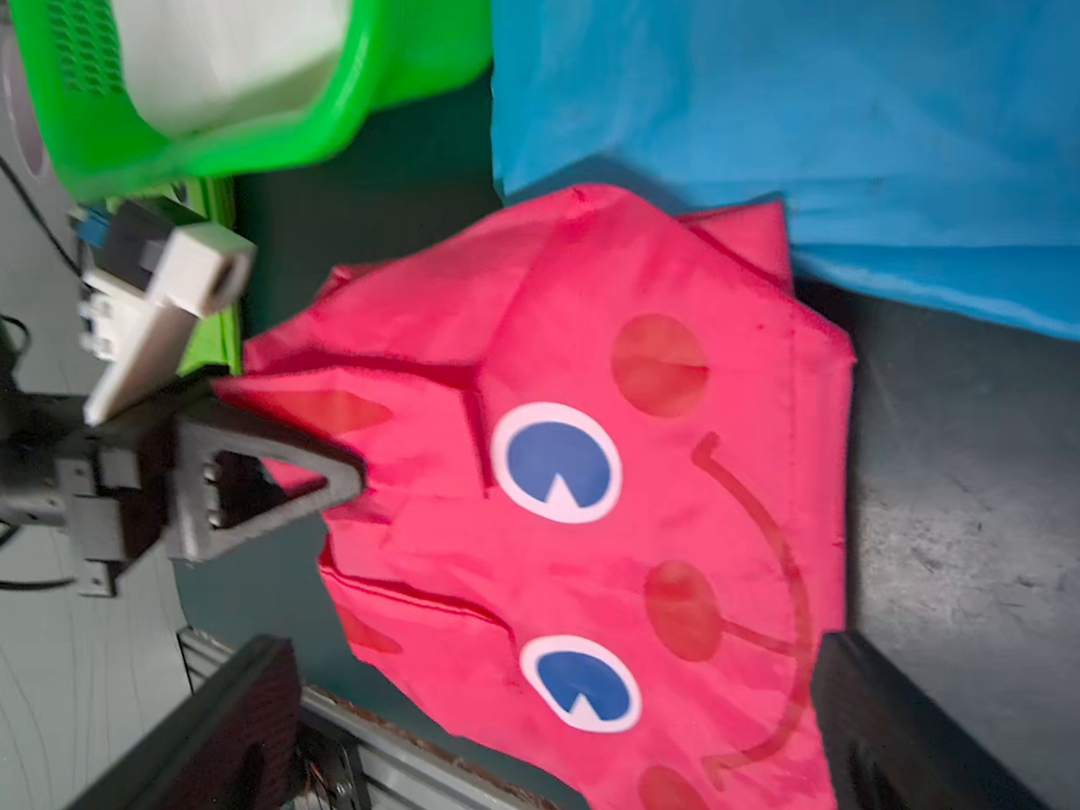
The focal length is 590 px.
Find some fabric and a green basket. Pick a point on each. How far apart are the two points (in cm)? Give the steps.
Fabric: at (581, 383), depth ~ 22.0 cm
Green basket: at (417, 49), depth ~ 21.1 cm
Gap across the image ~ 12.6 cm
Depth gap = 22.0 - 21.1 = 0.9 cm
Distance = sqrt(gap across the image**2 + depth gap**2) = sqrt(12.6**2 + 0.9**2) = 12.6 cm
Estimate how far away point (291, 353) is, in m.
0.264
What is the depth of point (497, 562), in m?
0.259
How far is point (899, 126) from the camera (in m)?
0.155
